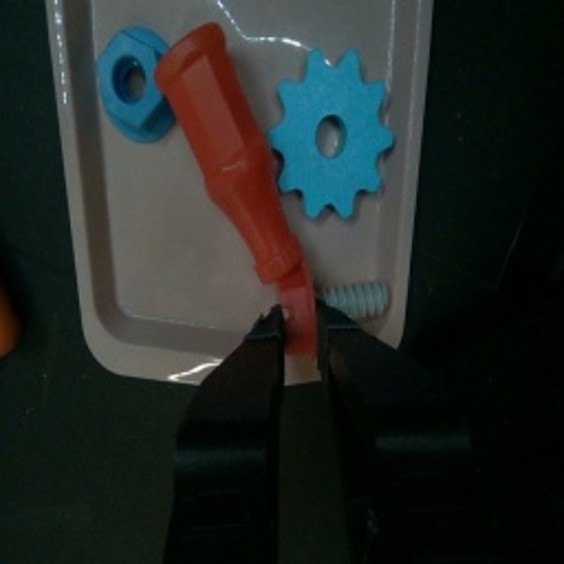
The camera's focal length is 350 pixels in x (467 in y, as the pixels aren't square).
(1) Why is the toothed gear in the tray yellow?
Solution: It isn't yellow; it's blue.
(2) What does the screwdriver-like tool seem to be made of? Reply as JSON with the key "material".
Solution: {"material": "plastic"}
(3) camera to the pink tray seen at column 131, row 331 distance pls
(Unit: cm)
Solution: 16.1 centimetres
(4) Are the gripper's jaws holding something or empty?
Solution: The jaws appear to be closed around the tip of the red tool.
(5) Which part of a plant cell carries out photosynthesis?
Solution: The chloroplast
